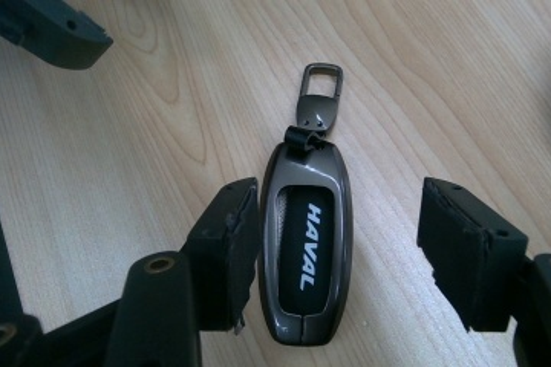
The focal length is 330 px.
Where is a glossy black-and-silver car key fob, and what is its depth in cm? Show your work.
Position in the image: (303, 259)
Edge pixels: (305, 72), (305, 344)
Size in pixels = 344 - 72 = 272 px
Real size: about 13.2 cm
Distance from the camera = focal length * real size / size in pixels = 330 * 13.2 / 272 = 16.0 cm
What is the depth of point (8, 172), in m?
0.168
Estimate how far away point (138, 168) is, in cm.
16.9
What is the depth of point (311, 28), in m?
0.193
